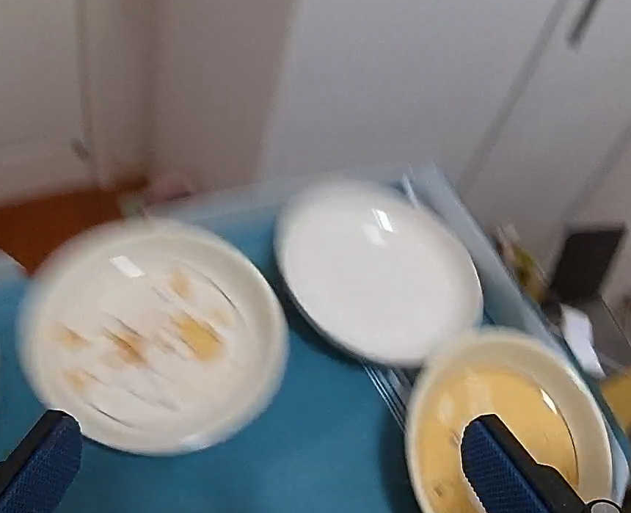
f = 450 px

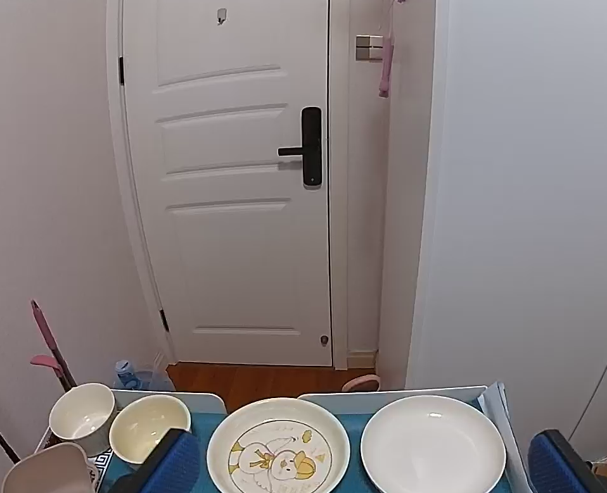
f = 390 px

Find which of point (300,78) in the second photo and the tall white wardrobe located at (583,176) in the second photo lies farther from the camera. point (300,78) in the second photo
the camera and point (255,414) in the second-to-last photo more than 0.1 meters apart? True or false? true
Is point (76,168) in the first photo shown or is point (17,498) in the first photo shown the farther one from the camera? point (76,168) in the first photo shown
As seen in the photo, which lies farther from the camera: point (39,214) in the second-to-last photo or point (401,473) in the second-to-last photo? point (39,214) in the second-to-last photo
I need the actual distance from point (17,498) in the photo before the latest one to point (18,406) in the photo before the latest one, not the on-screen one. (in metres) 0.285 meters
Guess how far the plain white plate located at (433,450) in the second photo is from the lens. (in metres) 0.410 meters
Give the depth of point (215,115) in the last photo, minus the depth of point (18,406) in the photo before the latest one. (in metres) 1.008 meters
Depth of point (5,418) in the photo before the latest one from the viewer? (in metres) 0.269 meters
